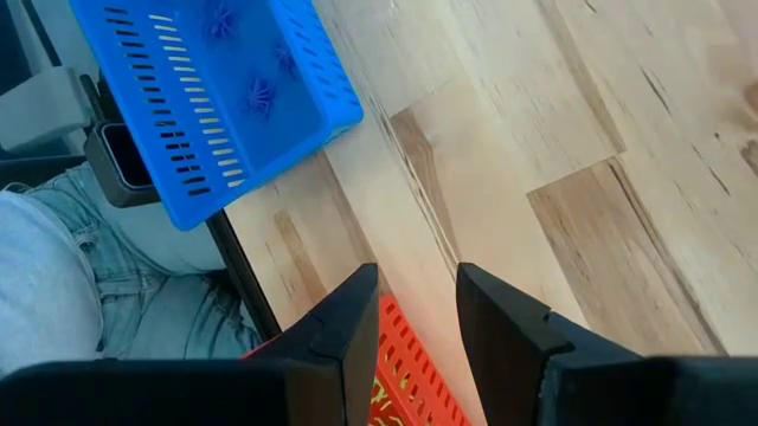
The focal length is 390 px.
Rotating the image by a half turn, which half holds the blue basket near (222, 66), left or right?
a. left
b. right
-> b
After a left-right mirror of this image, would the blue basket near (222, 66) sit in the right or left half?
a. left
b. right
-> b
